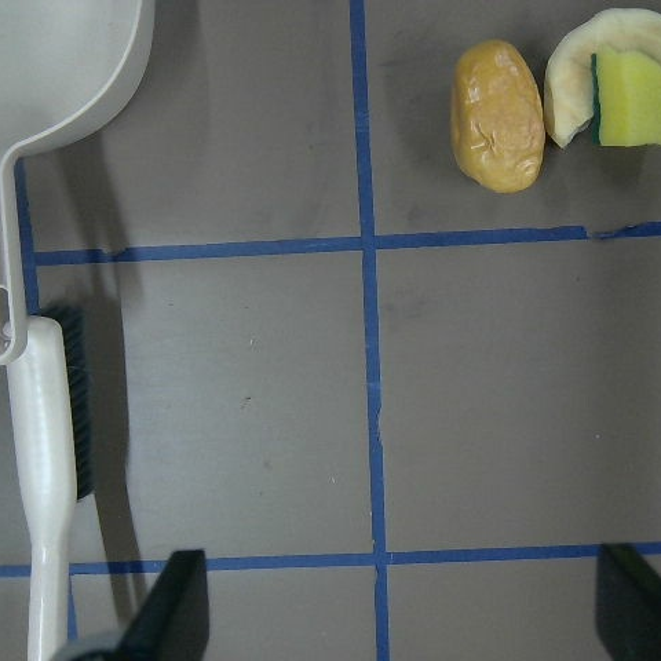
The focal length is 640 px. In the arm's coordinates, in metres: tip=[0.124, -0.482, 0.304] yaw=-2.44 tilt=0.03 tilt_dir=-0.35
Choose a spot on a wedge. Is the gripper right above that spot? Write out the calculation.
Wedge: pixel (642, 98)
Where the gripper would land: (379, 379)
Gap right in the picture ≈ 0.163 m
Gap up in the picture ≈ 0.178 m
Picture right, in the arm's axes = (cos(yaw), sin(yaw)) = (cos(-2.44), sin(-2.44)) = (-0.764, -0.645)
Picture up, in the arm's axes = (-sin(yaw), cos(yaw)) = (0.645, -0.764)
Move = gap right × picture right + gap up × picture up = 0.163 × (-0.764, -0.645) + 0.178 × (0.645, -0.764) = (-0.010, -0.241) m
Goal = tip + move = (0.124, -0.482) + (-0.010, -0.241) = (0.114, -0.723) m
Length of the move = √((-0.010)² + (-0.241)²) = 0.241 m
Lined up (within 0.02 m)? 0.241 ≥ 0.02, so no
